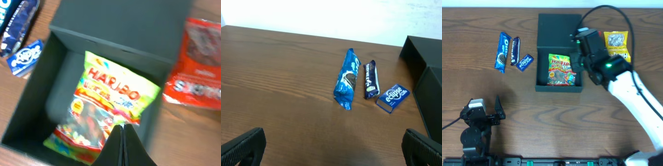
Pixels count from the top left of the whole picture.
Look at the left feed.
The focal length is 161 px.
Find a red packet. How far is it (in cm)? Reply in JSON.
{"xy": [201, 63], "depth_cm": 27.4}
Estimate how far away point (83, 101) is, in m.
0.279
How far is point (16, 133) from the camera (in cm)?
24.2
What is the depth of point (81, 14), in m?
0.252
